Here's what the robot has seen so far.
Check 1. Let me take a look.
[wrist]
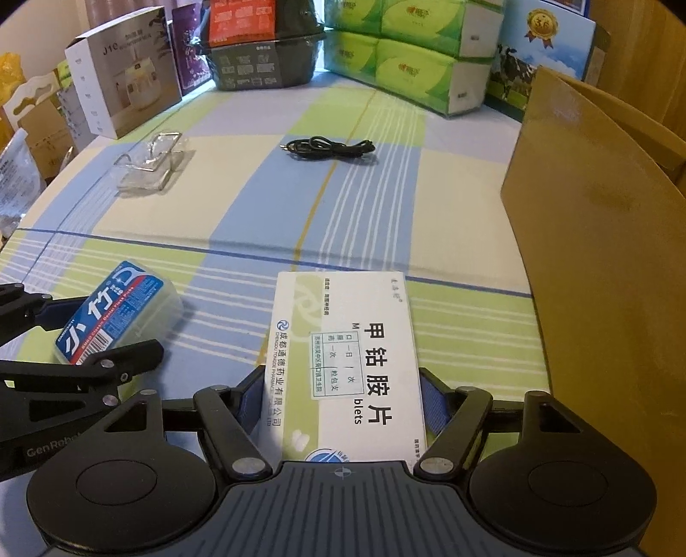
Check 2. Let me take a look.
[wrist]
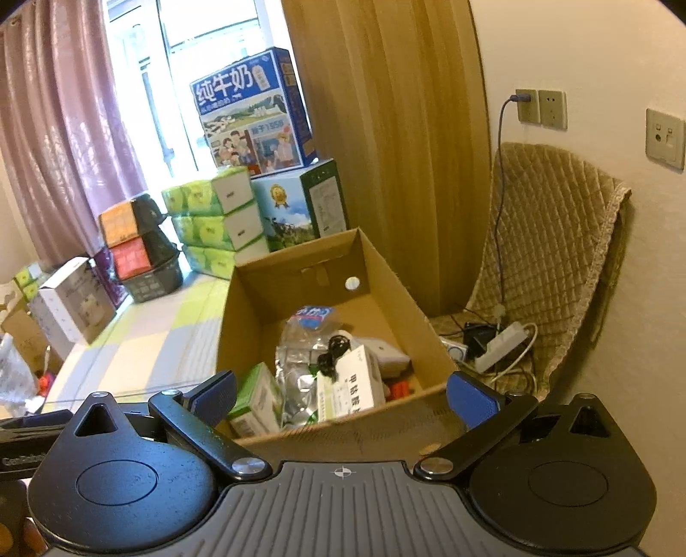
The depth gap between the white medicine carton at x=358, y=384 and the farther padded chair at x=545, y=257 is 29.4 centimetres.
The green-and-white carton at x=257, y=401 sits 29.6 centimetres from the camera.
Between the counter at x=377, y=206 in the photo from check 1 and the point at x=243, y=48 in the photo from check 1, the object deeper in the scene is the point at x=243, y=48 in the photo from check 1.
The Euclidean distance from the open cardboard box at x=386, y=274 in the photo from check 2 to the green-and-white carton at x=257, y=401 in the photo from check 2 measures 22.1 centimetres.
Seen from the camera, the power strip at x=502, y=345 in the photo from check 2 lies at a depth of 70.2 centimetres.
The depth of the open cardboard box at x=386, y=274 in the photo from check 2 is 40.8 centimetres.
